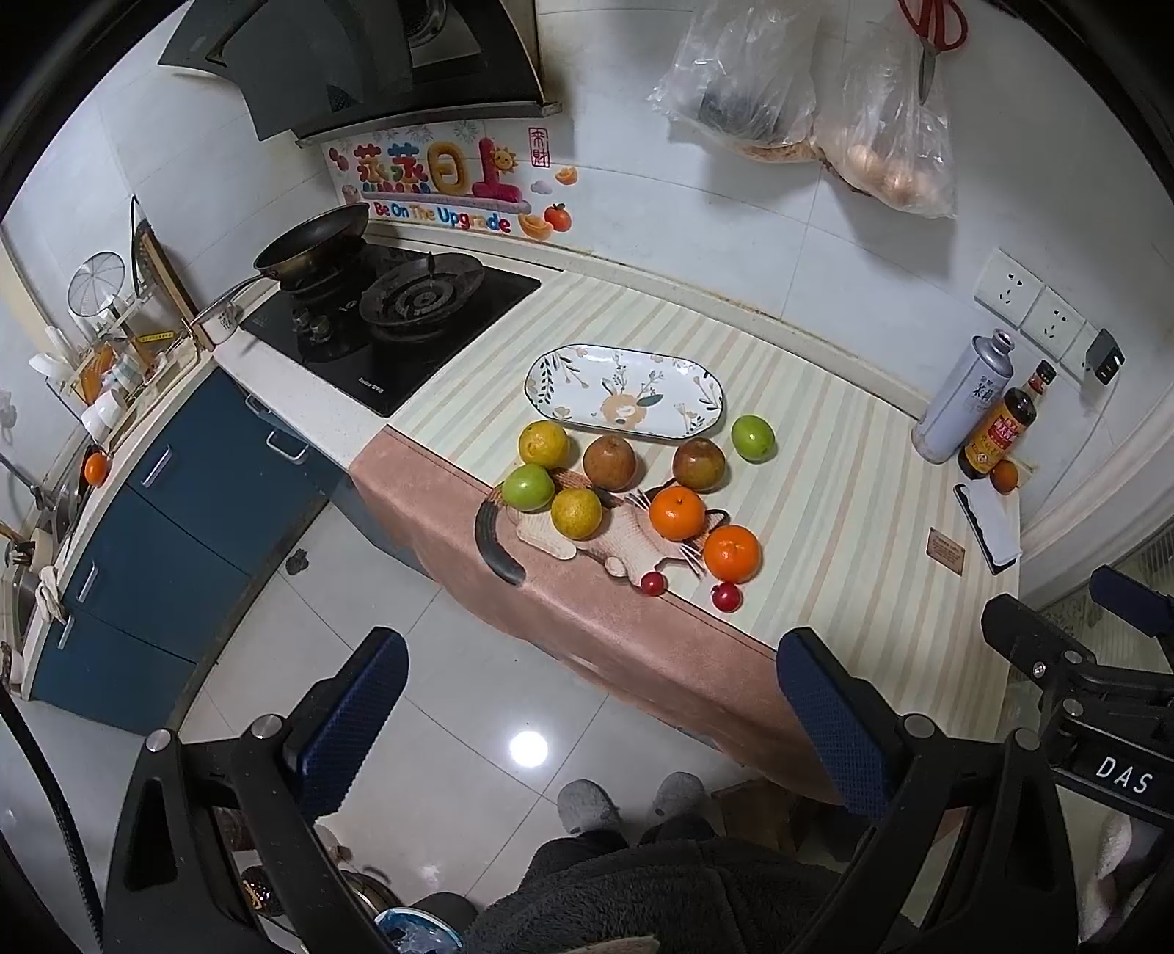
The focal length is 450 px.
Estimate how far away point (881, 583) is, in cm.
47.7
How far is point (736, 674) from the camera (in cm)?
43.5
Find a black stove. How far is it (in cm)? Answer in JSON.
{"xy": [312, 323], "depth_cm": 72.0}
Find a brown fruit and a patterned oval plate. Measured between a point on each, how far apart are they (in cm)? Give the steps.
Brown fruit: at (609, 461), depth: about 51.2 cm
Patterned oval plate: at (588, 385), depth: about 63.7 cm
Offset in the image plane: about 12.4 cm
Depth offset = 63.7 - 51.2 = 12.5 cm
Distance = sqrt(offset in the image plane^2 + depth offset^2) = sqrt(12.4^2 + 12.5^2) = 17.6 cm
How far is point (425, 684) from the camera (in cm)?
114.5
